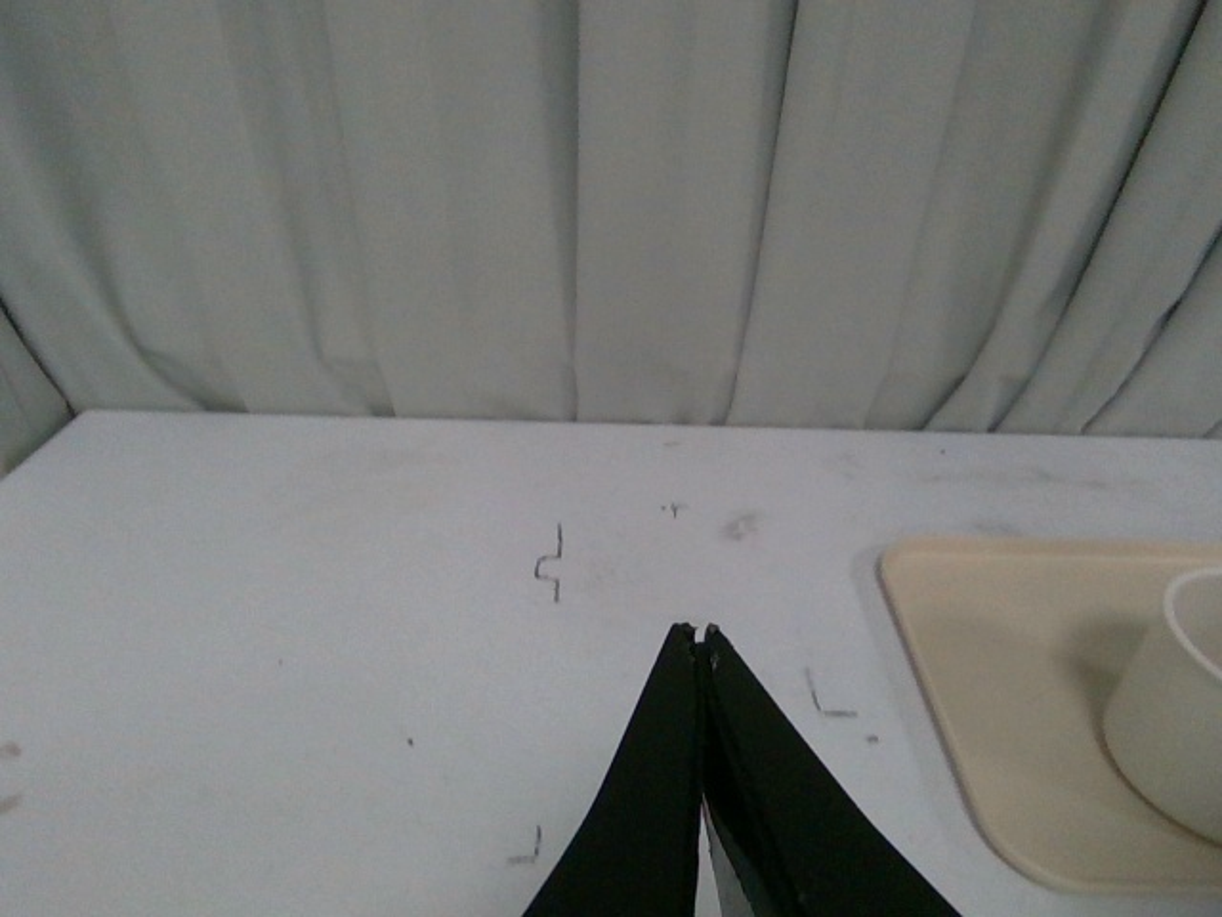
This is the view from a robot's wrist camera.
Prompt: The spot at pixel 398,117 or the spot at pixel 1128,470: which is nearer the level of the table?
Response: spot at pixel 1128,470

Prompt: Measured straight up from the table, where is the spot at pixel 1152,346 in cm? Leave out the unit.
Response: 8.4

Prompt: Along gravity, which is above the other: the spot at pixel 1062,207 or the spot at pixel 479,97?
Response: spot at pixel 479,97

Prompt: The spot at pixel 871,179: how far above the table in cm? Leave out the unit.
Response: 20.1

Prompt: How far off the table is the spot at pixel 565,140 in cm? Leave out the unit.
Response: 21.7

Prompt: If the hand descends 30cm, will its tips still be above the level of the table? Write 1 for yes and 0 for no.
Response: 0

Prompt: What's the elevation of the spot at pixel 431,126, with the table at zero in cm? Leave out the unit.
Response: 22.5

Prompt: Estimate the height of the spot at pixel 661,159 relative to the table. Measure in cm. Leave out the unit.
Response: 20.9

